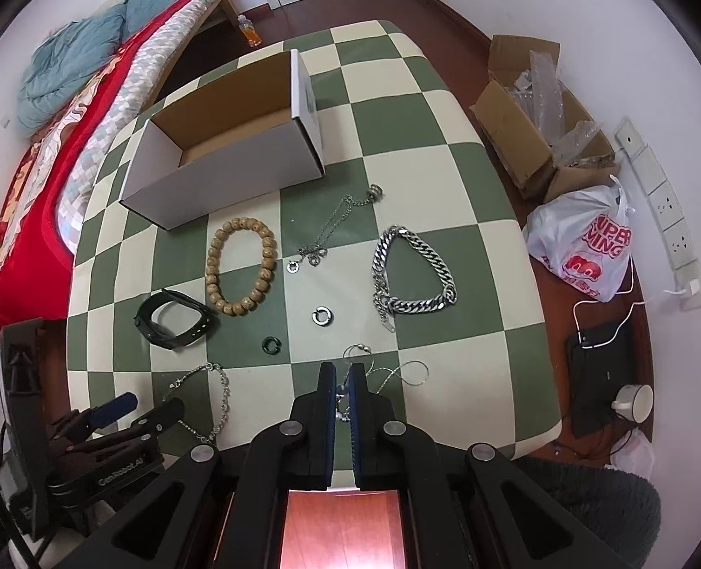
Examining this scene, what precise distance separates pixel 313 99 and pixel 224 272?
0.619ft

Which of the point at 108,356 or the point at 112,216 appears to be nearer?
the point at 108,356

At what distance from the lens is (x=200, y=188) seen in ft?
0.695

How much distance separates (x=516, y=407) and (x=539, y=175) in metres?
0.588

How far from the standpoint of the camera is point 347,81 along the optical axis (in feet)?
0.872

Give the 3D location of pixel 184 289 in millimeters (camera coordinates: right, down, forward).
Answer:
(-152, 3, 232)

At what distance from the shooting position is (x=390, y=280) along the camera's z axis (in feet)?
0.657

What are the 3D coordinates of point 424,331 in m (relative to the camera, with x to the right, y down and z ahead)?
(0.050, 0.031, 0.187)

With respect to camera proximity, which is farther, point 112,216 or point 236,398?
point 112,216

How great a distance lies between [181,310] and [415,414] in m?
0.214

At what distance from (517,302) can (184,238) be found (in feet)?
0.974

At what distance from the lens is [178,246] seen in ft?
0.812

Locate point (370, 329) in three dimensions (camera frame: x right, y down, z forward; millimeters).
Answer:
(14, 31, 194)

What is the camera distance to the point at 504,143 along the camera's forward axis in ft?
1.895

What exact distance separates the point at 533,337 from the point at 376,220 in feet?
0.477

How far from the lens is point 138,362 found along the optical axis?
225 millimetres

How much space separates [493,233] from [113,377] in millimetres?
403

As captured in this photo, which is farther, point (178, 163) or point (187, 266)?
point (178, 163)

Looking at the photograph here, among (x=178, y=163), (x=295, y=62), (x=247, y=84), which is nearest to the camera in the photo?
(x=295, y=62)

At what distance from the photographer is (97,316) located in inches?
10.02

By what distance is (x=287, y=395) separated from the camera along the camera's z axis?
0.192m

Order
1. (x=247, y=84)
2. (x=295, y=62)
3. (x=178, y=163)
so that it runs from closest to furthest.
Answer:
1. (x=295, y=62)
2. (x=247, y=84)
3. (x=178, y=163)

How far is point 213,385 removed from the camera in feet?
0.670
